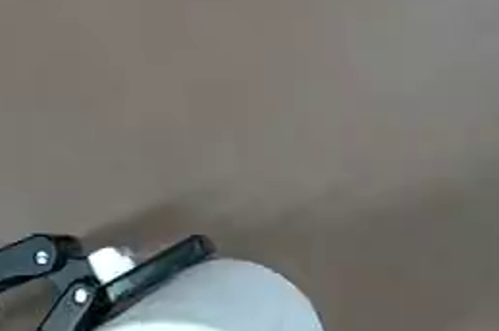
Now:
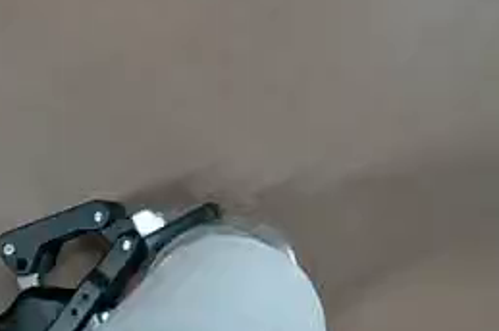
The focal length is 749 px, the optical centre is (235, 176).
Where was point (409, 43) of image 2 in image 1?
[436, 36]
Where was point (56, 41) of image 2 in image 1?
out of view
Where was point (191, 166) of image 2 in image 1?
[167, 194]
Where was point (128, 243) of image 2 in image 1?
[83, 293]
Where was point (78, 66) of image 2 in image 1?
[24, 72]
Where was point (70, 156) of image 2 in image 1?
[15, 185]
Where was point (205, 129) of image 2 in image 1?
[183, 148]
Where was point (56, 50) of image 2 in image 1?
out of view
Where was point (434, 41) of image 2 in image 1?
[467, 33]
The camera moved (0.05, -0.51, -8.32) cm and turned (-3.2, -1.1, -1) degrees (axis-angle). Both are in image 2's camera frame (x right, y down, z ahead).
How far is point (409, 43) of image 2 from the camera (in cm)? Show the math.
In image 1: (436, 36)
Lens distortion: small
With the camera's turn undone = (436, 36) rotated by (3.2, 1.1, 1) degrees = (457, -5)
Disparity in x = 457 - 409 = 48 px
Pixels from centre = 457 - 235 = 222 px
Depth = (focal length * move right - pixels from centre * move ahead) / disparity = (749 * 0.05 - 222 * (-8.32)) / 48 = (37.45 - (-1847.04)) / 48 = 1884.49 / 48 = 39.3 cm
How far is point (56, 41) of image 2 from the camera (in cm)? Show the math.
In image 1: out of view, so can't triangulate
Estimated depth: about 41.5 cm
